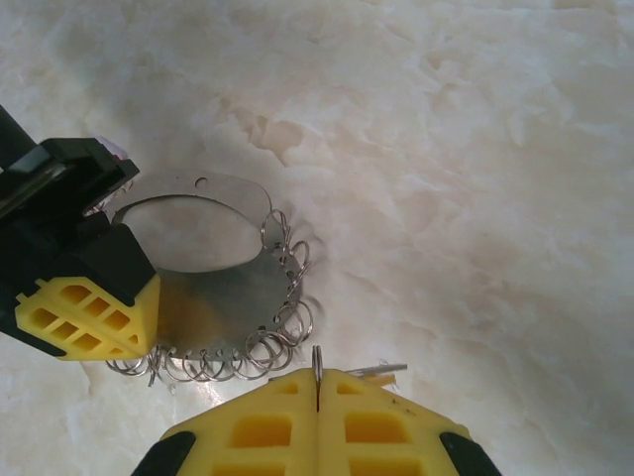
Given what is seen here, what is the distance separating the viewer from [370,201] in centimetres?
22.6

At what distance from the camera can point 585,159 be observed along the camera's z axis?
20.0 cm

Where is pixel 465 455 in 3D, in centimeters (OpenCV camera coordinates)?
(2.2, 3.2, 5.7)

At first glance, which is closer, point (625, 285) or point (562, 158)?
point (625, 285)

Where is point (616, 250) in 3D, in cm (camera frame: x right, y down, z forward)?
(14.3, 0.4, 18.5)

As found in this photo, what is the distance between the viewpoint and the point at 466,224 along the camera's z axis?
20.7 centimetres

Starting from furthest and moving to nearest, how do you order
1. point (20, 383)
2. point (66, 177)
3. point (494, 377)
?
point (20, 383)
point (494, 377)
point (66, 177)

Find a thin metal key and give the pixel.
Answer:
(317, 359)

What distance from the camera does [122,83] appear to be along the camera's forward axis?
31.3 centimetres

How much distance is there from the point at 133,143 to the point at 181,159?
49mm

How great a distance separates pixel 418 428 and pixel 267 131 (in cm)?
22.8

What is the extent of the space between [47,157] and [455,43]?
9.06 inches

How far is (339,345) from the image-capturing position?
0.207 meters

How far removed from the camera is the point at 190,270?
24.5 centimetres

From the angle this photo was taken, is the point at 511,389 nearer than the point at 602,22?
Yes

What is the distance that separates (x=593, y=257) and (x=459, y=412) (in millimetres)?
99

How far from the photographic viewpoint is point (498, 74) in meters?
0.226

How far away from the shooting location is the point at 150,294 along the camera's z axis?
19.7 cm
